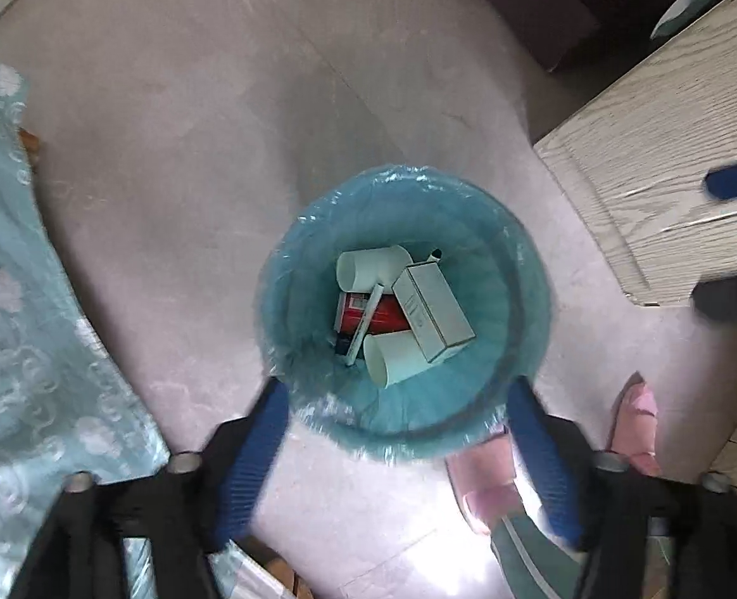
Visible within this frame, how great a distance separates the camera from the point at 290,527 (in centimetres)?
59.9

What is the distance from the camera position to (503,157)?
2.015 ft

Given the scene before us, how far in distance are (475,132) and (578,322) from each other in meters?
0.378

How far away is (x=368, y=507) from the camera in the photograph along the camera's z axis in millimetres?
607

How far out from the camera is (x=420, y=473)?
0.612 metres

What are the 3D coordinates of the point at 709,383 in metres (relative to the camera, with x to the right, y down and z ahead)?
(0.792, 0.200, 0.643)

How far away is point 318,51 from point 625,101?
0.514 m

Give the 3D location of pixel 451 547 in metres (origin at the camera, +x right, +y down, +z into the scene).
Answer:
(0.147, 0.466, 0.616)

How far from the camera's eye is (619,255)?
56.8cm

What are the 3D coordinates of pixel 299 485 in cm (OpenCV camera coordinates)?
(-12.0, 31.2, 60.1)

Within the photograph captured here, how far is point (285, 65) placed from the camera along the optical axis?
0.596 meters

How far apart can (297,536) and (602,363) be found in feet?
2.083

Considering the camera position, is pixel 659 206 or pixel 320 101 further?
pixel 320 101

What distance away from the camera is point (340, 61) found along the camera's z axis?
601mm

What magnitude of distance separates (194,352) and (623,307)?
76.1 cm

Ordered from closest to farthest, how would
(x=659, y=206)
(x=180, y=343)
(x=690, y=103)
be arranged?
(x=690, y=103) < (x=659, y=206) < (x=180, y=343)

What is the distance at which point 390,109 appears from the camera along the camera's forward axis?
60.4 centimetres

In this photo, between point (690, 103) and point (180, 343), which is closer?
point (690, 103)

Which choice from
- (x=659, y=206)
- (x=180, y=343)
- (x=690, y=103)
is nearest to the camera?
(x=690, y=103)

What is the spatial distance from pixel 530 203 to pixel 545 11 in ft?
1.212

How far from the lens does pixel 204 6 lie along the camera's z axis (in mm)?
587

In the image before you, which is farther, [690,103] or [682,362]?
[682,362]

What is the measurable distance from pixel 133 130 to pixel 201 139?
0.154 metres
